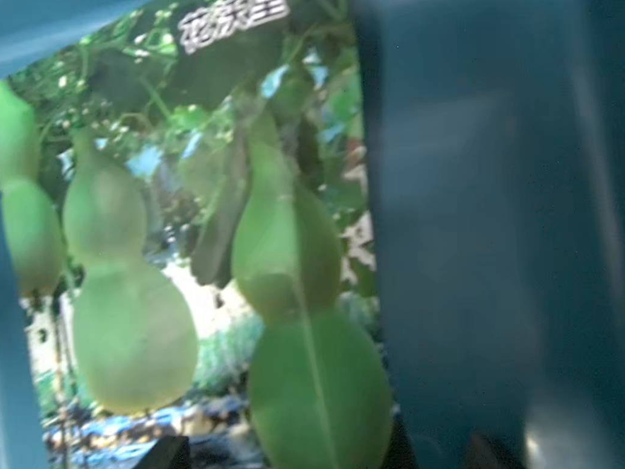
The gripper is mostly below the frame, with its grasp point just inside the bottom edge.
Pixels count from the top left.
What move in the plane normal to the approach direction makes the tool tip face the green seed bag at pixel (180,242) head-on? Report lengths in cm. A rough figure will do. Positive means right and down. (-4, -4)
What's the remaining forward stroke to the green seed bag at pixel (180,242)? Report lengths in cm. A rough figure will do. 3
